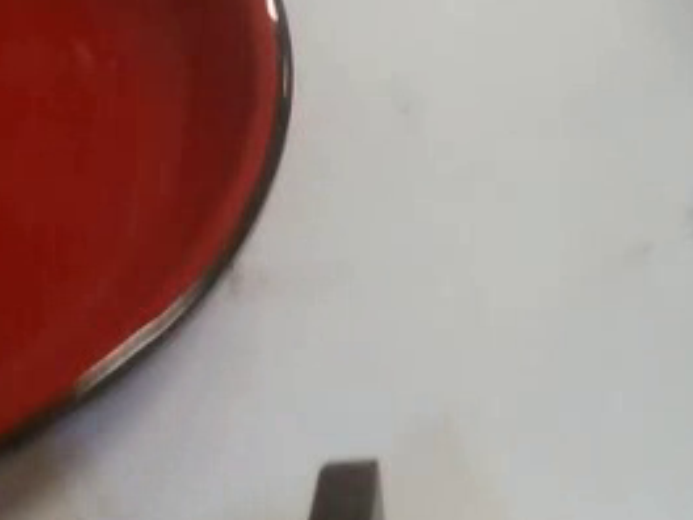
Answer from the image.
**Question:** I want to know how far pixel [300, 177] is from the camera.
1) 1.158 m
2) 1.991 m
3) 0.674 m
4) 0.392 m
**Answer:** 4

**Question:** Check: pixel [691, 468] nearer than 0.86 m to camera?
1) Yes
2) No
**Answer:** 1

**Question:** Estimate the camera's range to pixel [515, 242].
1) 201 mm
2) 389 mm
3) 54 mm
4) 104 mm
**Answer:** 2

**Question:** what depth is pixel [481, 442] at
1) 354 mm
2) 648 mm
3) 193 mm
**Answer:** 1

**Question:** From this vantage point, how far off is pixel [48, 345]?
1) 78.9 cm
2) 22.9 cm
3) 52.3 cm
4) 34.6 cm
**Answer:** 4

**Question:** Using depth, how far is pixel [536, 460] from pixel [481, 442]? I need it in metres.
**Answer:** 0.013 m

